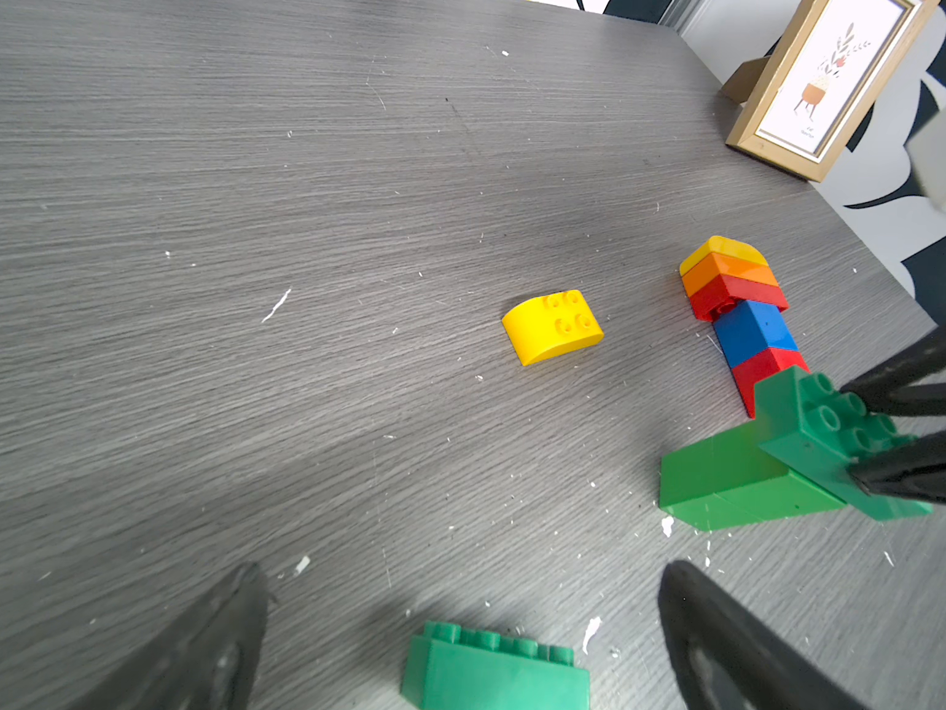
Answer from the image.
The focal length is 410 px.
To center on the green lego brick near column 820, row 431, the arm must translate right.
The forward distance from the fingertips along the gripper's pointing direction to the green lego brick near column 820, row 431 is 6.3 centimetres.
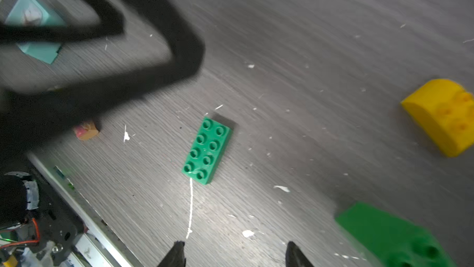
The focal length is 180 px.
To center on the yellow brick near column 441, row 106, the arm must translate right.
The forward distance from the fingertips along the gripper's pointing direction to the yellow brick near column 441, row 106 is 8.8 centimetres.
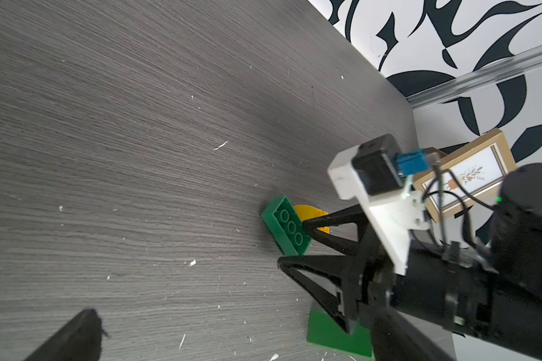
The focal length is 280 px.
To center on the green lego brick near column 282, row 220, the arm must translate right.
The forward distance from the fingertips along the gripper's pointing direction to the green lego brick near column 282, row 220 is 19.3 centimetres.
